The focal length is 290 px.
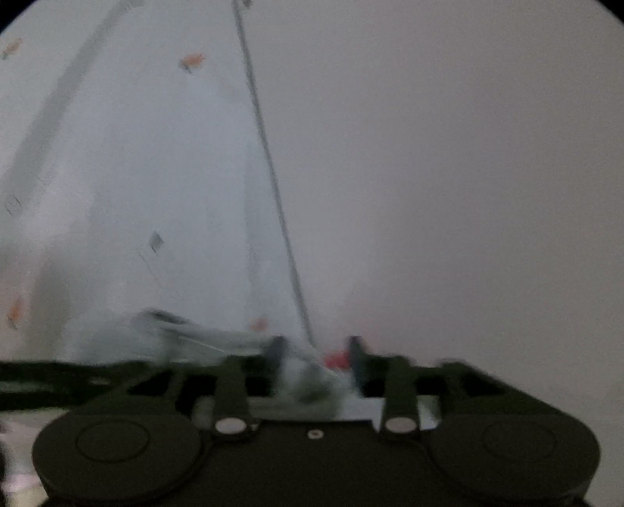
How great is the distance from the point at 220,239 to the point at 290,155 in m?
0.197

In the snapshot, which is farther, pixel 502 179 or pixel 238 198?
pixel 238 198

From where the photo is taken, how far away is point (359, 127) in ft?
1.104

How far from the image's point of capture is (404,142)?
0.936ft

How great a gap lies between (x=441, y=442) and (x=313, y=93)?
1.517 ft

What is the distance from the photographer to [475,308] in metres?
0.262

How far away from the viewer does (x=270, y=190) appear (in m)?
0.550

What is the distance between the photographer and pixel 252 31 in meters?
0.457

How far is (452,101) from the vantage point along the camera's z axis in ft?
0.730

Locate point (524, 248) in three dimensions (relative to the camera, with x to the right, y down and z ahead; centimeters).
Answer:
(17.7, -1.8, 20.2)

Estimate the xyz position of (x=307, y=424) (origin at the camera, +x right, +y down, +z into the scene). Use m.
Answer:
(-0.002, 0.034, 0.058)

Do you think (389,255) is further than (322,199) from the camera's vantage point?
No

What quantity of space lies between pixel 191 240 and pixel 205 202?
2.84 inches

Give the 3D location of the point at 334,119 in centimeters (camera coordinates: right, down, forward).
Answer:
(2.8, -21.0, 37.2)

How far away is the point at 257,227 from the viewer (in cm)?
54.8

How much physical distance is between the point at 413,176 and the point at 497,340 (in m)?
0.190

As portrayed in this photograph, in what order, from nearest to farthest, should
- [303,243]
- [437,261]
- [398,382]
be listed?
1. [398,382]
2. [437,261]
3. [303,243]

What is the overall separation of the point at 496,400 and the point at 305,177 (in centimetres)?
45.4

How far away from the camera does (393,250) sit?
13.58 inches

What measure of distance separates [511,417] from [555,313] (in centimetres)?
20.8

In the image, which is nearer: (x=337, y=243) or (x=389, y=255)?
(x=389, y=255)

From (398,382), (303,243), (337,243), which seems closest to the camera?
(398,382)

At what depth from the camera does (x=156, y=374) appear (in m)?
0.077
